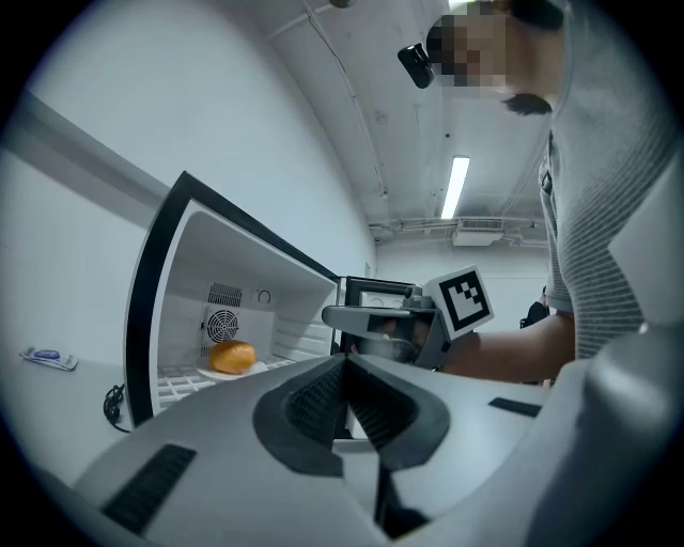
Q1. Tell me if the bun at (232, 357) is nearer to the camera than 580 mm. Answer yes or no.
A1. Yes.

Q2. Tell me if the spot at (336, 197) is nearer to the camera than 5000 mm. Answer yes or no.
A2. Yes.

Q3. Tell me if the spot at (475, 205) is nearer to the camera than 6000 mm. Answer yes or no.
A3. Yes.

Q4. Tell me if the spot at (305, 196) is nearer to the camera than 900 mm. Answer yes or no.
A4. No.

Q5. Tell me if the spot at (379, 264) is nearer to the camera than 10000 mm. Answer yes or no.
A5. Yes.

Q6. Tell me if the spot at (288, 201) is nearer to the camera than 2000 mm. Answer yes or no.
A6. Yes.

